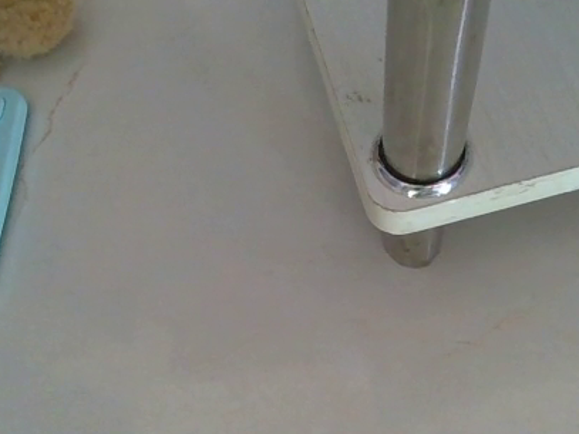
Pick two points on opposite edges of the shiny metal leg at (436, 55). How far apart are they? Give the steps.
Physical size ≈ 2.3 cm
Opposite edges: (385, 51), (480, 59)
Size in pixels = sqrt((480 - 385)^2 + (59 - 51)^2) = 95 px
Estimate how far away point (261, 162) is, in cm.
26.3
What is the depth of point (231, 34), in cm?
30.0
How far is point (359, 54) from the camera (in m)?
0.20
